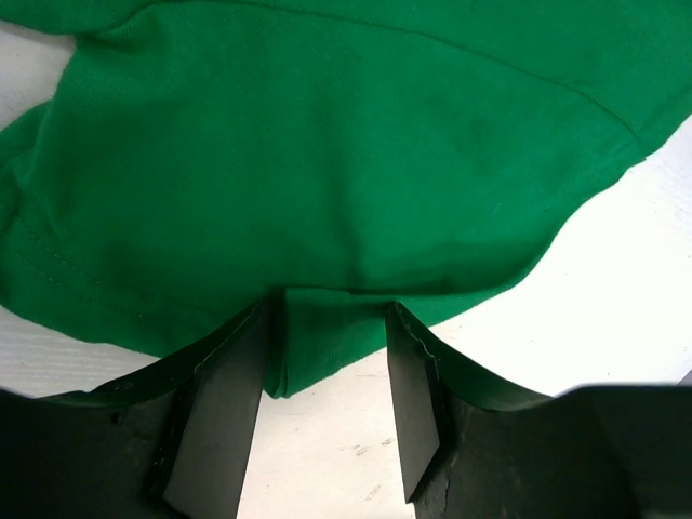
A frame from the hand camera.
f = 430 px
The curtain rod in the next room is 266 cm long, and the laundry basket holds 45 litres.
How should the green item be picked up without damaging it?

Pinch a fold gently and lift it slowly so it doesn't snag or stretch.

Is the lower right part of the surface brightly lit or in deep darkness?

Brightly lit

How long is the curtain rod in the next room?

266 cm

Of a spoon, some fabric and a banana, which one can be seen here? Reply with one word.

Fabric

What distance is the green t-shirt at (x=324, y=162) from the camera at? Use mm.

Approximately 130 mm

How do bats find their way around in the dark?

Many bats use echolocation, making high-pitched calls and listening for the echoes.

